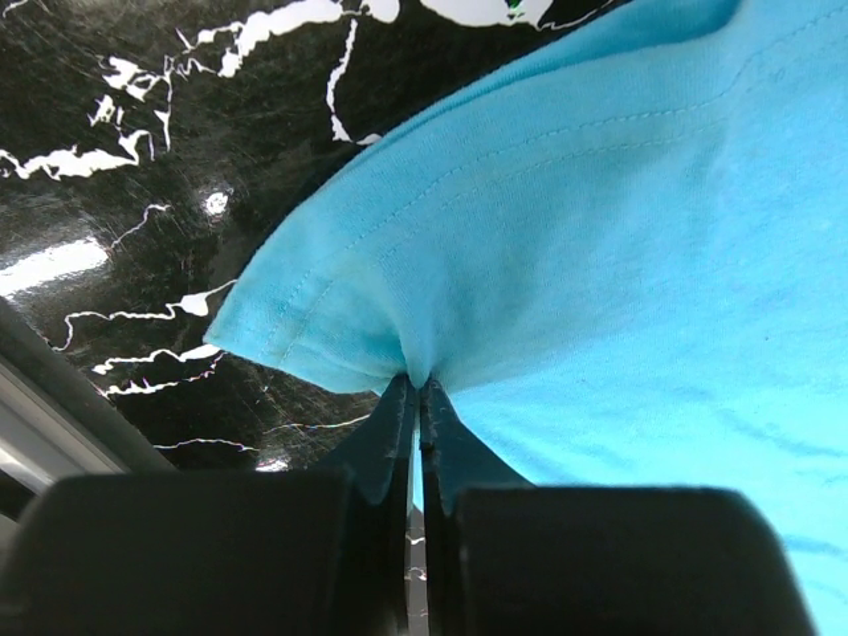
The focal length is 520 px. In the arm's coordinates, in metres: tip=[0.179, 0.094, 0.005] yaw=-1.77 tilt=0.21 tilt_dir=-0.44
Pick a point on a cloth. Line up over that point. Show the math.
Cloth: at (599, 241)
Where the gripper would land: (419, 388)
Error right in the image ≈ 0.041 m
Error up in the image ≈ 0.049 m
Image right, in the arm's axes = (cos(yaw), sin(yaw)) = (cos(-1.77), sin(-1.77)) = (-0.198, -0.980)
Image up, in the arm's axes = (-sin(yaw), cos(yaw)) = (0.980, -0.198)
Move = error right × image right + error up × image up = 0.041 × (-0.198, -0.980) + 0.049 × (0.980, -0.198) = (0.040, -0.050) m
New position = tip + move = (0.179, 0.094) + (0.040, -0.050) = (0.219, 0.044) m
Distance to move = √(0.040² + (-0.050)²) = 0.064 m
Already lined up (within 0.02 m)? 0.064 ≥ 0.02, so no
